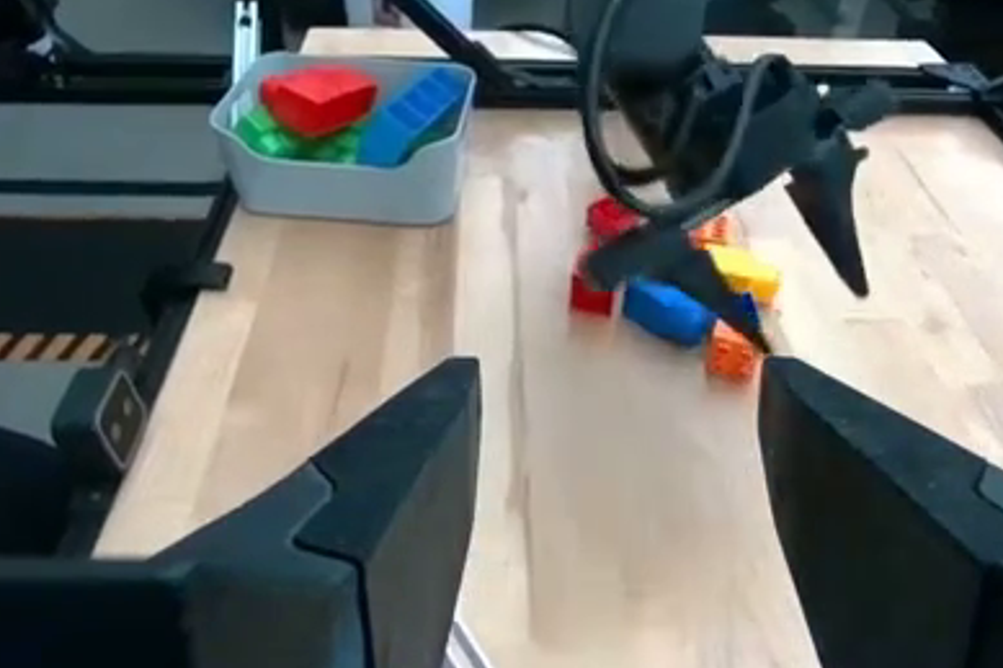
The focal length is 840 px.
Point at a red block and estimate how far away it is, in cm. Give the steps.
Position in the image: (321, 99)
Edge pixels: (269, 111), (378, 89)
Size in the image = sqrt((378 - 269)^2 + (111 - 89)^2) = 111 px
Actual size: about 8.8 cm
Distance from the camera = focal length * actual size / size in the image = 840 * 8.8 / 111 = 66.6 cm
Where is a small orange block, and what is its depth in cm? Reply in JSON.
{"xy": [728, 364], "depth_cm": 54.9}
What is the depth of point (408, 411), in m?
0.088
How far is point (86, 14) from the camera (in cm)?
296.0
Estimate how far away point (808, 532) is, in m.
0.089
